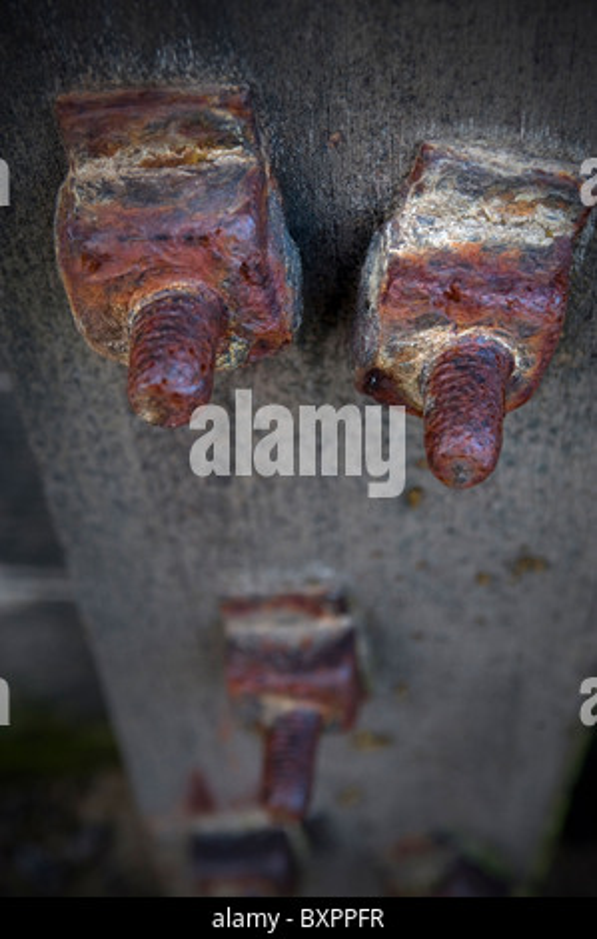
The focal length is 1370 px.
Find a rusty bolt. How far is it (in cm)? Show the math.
Pixel: (172, 240)
Opposite edges: (144, 92), (200, 404)
Span in pixels = sqrt((200 - 144)^2 + (404 - 92)^2) = 317 px
Real span ≈ 6.9 cm
Distance = focal length * real span / span in pixels = 1370 * 6.9 / 317 = 29.8 cm
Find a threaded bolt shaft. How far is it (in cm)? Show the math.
Pixel: (466, 412)
Opposite edges: (456, 488), (478, 340)
Span in pixels = sqrt((478 - 456)^2 + (488 - 340)^2) = 150 px
Real span ≈ 3.2 cm
Distance = focal length * real span / span in pixels = 1370 * 3.2 / 150 = 29.2 cm
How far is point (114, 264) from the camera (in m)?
0.298
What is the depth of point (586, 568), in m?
0.427
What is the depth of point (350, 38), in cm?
30.2
